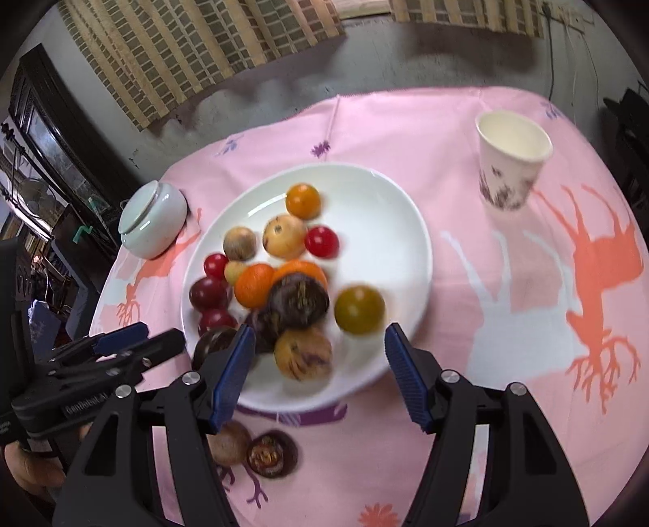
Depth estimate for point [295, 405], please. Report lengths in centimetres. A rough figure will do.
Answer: The camera is 15 cm from point [295, 405].
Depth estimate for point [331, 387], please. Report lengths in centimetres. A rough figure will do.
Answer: The camera is 17 cm from point [331, 387].
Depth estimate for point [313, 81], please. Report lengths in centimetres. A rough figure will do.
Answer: The camera is 70 cm from point [313, 81].
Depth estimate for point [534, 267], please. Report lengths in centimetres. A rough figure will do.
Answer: The camera is 16 cm from point [534, 267].
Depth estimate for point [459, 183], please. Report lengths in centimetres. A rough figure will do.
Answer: The camera is 23 cm from point [459, 183].
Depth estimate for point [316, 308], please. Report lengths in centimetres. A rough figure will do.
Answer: The camera is 17 cm from point [316, 308].
